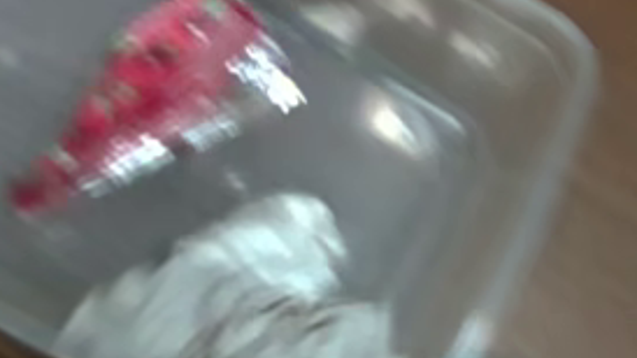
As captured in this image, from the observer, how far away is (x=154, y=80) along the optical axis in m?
0.317

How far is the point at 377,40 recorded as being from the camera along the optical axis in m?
0.344

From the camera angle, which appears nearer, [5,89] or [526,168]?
[526,168]

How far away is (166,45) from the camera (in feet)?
1.052

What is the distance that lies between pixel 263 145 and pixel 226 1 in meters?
0.067

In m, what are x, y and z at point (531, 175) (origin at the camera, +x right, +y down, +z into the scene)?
(0.074, -0.001, 0.261)

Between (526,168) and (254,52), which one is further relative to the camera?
(254,52)

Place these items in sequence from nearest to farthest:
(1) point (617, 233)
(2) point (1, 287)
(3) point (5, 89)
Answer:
1. (2) point (1, 287)
2. (3) point (5, 89)
3. (1) point (617, 233)

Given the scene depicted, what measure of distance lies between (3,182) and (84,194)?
35mm

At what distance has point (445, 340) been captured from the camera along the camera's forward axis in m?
0.252

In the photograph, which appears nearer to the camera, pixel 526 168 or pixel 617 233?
pixel 526 168

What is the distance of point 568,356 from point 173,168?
8.13 inches

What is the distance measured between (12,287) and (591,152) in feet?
0.925

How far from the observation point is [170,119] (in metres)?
0.314

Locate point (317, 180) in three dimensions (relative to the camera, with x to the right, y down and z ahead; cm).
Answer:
(0.0, 0.1, 35.2)

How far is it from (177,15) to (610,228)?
0.232 metres

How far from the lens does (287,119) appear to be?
0.357m

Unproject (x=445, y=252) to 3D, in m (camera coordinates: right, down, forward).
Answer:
(0.060, 0.035, 0.357)

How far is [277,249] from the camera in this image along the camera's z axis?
31.2cm

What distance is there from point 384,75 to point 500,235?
0.127m

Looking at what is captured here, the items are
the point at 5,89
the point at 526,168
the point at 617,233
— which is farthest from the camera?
the point at 617,233

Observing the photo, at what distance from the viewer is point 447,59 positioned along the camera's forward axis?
322 mm

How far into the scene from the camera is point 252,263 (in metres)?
0.309
